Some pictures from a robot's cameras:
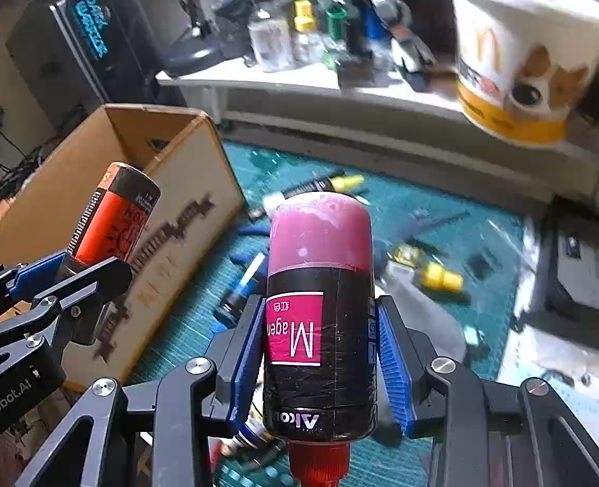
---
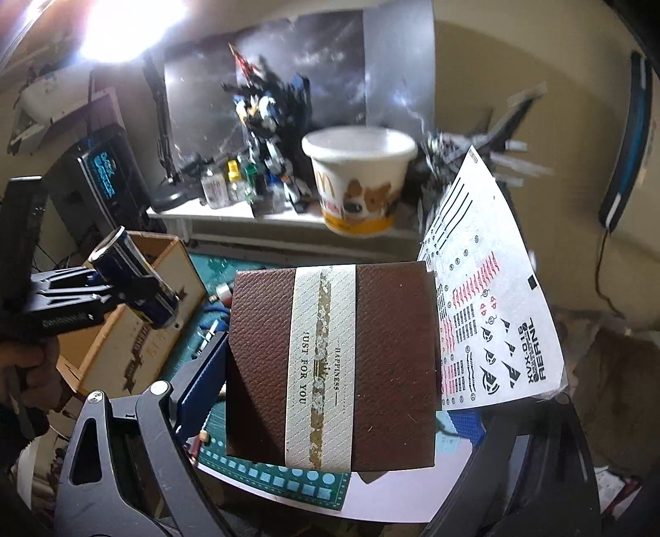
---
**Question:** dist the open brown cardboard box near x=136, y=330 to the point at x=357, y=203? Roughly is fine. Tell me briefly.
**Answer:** About 42 cm.

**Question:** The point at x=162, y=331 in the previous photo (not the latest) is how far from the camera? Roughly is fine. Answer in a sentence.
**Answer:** The camera is 37 cm from the point at x=162, y=331 in the previous photo (not the latest).

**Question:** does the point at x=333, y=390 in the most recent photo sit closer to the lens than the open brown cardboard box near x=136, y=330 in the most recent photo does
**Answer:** yes

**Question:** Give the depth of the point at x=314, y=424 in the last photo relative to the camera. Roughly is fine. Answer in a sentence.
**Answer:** The depth is 8 cm.

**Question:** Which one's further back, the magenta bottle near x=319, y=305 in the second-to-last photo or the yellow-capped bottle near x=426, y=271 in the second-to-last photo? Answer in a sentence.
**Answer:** The yellow-capped bottle is the farther one.

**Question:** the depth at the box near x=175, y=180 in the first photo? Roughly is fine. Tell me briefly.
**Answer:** Somewhere near 33 cm.

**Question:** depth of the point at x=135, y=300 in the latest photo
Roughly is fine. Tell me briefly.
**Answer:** Approximately 16 cm.

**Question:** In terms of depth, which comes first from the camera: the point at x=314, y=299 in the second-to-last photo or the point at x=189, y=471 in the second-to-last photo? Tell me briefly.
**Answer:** Looks like the point at x=189, y=471 in the second-to-last photo.

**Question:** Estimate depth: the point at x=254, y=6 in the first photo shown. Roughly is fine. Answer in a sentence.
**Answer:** The camera is 35 cm from the point at x=254, y=6 in the first photo shown.

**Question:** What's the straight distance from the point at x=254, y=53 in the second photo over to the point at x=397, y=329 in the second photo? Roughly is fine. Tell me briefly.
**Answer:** About 58 cm, straight-line.

